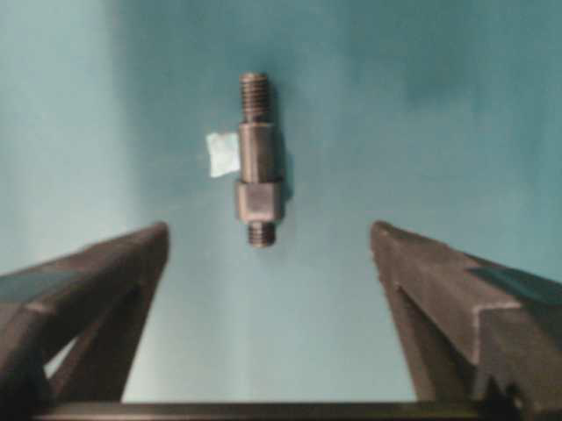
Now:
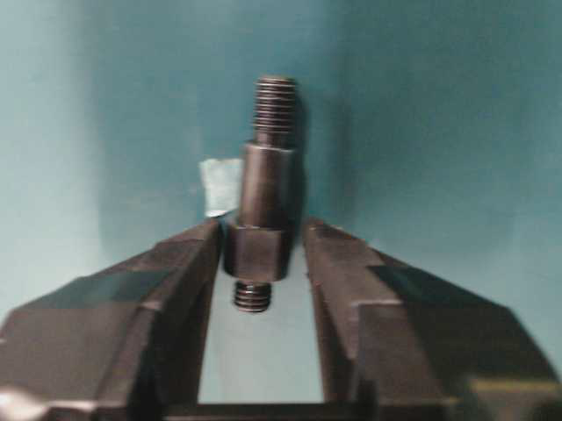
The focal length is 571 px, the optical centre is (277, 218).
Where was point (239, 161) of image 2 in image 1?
[235, 135]
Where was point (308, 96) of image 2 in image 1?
[283, 85]
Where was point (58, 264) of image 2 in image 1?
[102, 213]
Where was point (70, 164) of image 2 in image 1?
[112, 138]
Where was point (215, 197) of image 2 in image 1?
[217, 161]
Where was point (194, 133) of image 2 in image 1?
[201, 114]
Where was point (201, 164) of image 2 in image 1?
[206, 137]
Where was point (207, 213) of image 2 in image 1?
[211, 174]
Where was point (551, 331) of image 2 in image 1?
hidden
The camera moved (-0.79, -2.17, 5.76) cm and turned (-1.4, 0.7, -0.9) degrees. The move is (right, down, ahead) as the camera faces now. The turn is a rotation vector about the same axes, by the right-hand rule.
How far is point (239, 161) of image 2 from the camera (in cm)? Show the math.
Same point in image 1: (235, 135)
Lens distortion: small
Without the rotation = (235, 135) rotated by (1.4, -0.7, 0.9) degrees = (229, 120)
Disparity in y = 120 - 161 = -41 px
Pixels from centre = 120 - 218 = -98 px
Depth = (focal length * move down - pixels from centre * move ahead) / disparity = (571 * (-2.17) - (-98) * 5.76) / (-41) = (-1239.07 - (-564.48)) / (-41) = -674.59 / (-41) = 16.5 cm
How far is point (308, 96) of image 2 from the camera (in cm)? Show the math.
Same point in image 1: (283, 85)
Lens distortion: small
Without the rotation = (283, 85) rotated by (1.4, -0.7, 0.9) degrees = (278, 70)
Disparity in x = 278 - 308 = -30 px
Pixels from centre = 278 - 277 = 1 px
Depth = (focal length * move right - pixels from centre * move ahead) / disparity = (571 * (-0.79) - 1 * 5.76) / (-30) = (-451.09 - 5.76) / (-30) = -456.85 / (-30) = 15.2 cm
